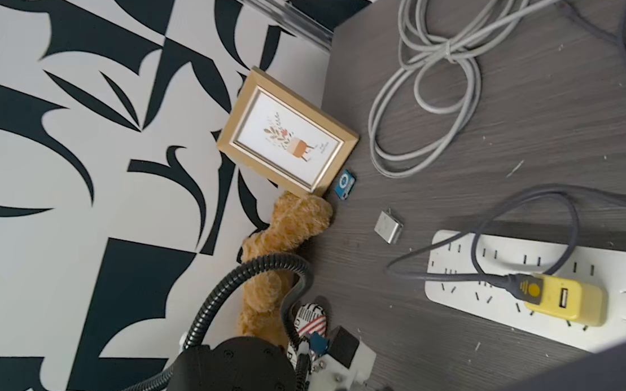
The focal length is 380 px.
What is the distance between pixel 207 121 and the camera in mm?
722

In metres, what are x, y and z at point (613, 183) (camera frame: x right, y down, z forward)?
(0.255, -0.010, 0.287)

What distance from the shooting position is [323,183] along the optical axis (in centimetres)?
65.6

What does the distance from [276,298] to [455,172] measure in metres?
0.326

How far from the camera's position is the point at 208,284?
70.8 cm

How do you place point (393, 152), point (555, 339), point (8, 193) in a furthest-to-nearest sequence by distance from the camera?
point (8, 193)
point (393, 152)
point (555, 339)

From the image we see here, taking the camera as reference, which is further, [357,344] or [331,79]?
[331,79]

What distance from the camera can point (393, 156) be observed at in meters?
0.530

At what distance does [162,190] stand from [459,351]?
1.711 feet

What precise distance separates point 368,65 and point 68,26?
460 mm

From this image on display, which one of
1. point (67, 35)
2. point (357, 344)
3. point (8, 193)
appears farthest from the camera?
point (67, 35)

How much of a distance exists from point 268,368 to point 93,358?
0.486m

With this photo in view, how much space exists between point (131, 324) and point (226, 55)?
0.462m

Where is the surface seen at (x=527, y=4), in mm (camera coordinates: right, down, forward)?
(243, -201, 393)

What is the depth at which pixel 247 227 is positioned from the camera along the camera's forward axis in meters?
0.752

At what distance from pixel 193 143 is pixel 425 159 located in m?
0.428

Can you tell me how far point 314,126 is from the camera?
618 millimetres

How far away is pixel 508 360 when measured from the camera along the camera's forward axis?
0.333 m

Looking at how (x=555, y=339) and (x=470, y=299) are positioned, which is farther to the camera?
(x=470, y=299)

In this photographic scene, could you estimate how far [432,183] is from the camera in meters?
0.466

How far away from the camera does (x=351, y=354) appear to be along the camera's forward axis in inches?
13.47

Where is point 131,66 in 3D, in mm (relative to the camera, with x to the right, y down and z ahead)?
(-287, -196, 664)
